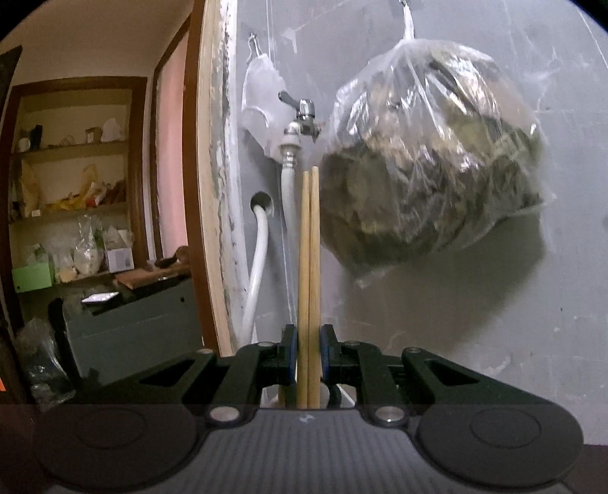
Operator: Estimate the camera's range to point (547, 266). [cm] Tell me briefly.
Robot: The range from the camera to point (547, 266) is 24.2 cm.
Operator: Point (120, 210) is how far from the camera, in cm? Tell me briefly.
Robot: The range from the camera to point (120, 210) is 135.0 cm.
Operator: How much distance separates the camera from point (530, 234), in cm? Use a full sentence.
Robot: The distance between the camera and point (530, 234) comes out to 25.3 cm.
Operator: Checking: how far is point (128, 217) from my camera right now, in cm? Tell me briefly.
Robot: Point (128, 217) is at a depth of 137.5 cm.
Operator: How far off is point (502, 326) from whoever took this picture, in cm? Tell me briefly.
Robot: Measured from the camera, point (502, 326) is 29.1 cm away.
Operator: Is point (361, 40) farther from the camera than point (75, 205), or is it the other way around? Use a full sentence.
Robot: Of the pair point (361, 40) and point (75, 205), the one farther out is point (75, 205).
